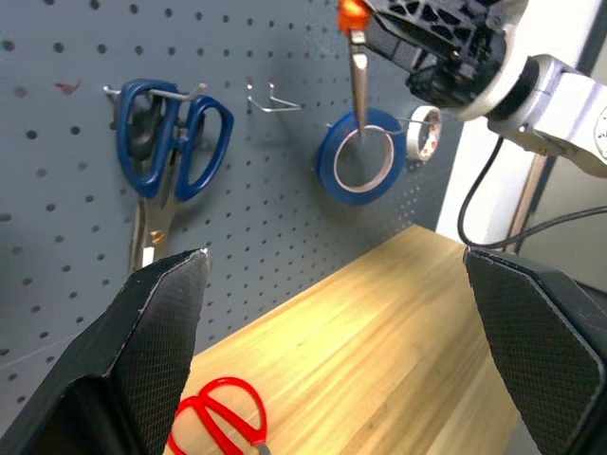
direct distance pixel <307, 387>–the blue tape roll located at <359, 170> (m) = 0.275
direct distance pixel <570, 107>–pixel <326, 97> (m) = 0.223
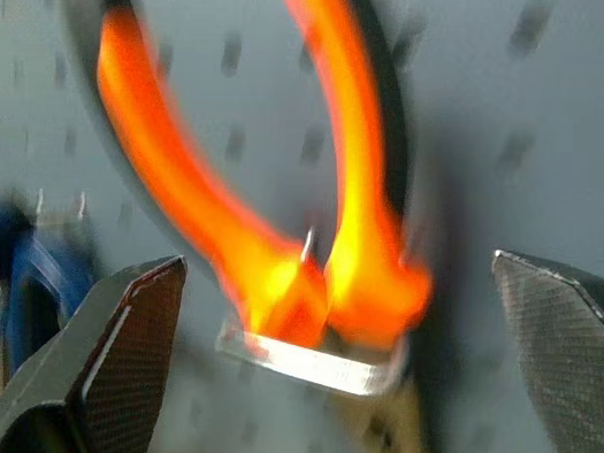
direct distance pixel <209, 40>–pixel <510, 192> (m) = 0.093
direct distance pixel <264, 67>–pixel <565, 68> (m) = 0.074
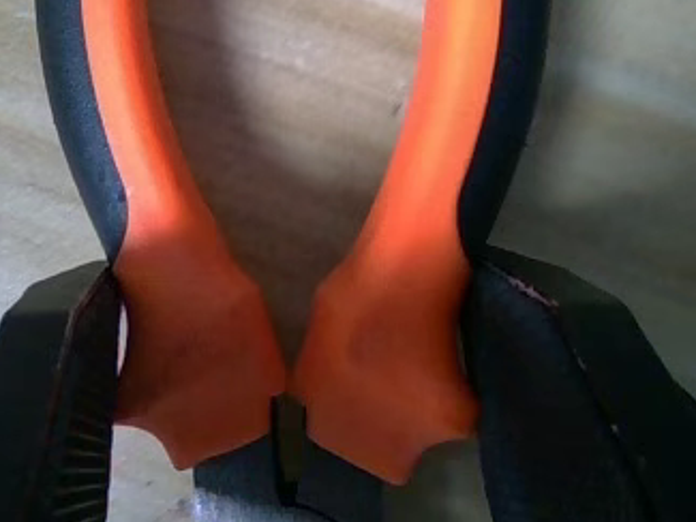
direct distance the pliers located at <435, 114>–pixel <637, 54> (m) = 0.036
direct distance pixel <46, 217>–pixel <525, 97> (m) = 0.061
